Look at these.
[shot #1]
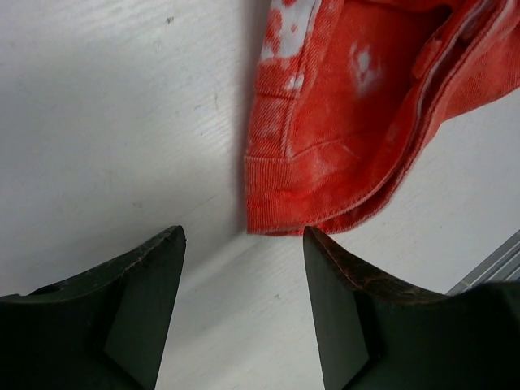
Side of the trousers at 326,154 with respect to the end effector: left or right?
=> Right.
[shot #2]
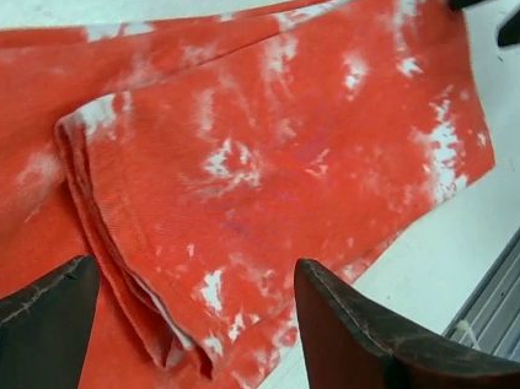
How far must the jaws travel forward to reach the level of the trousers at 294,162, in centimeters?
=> Roughly 13.6 centimetres.
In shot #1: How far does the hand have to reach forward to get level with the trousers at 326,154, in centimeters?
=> Roughly 3.5 centimetres.
